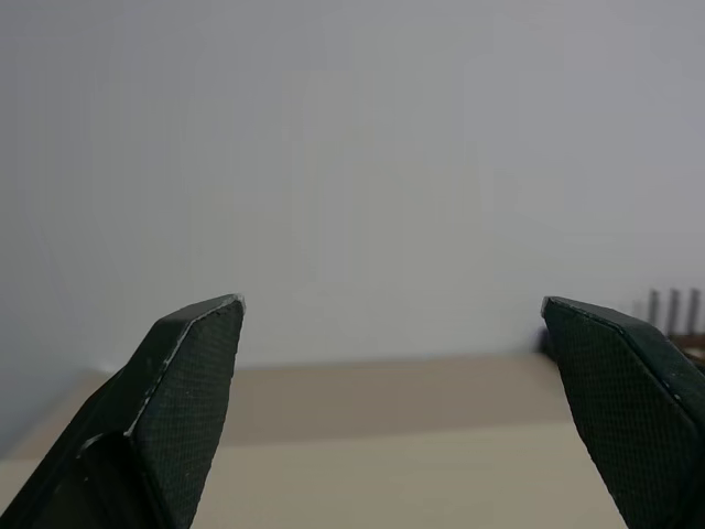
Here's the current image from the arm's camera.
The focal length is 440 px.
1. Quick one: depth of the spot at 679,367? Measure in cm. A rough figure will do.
Roughly 7 cm.
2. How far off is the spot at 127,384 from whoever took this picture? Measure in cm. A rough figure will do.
Roughly 6 cm.
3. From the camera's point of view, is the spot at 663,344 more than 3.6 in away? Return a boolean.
False
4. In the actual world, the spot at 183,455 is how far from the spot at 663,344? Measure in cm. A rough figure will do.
Roughly 8 cm.
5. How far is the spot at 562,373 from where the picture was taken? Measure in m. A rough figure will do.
Roughly 0.09 m.
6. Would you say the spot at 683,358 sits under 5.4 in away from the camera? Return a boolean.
True
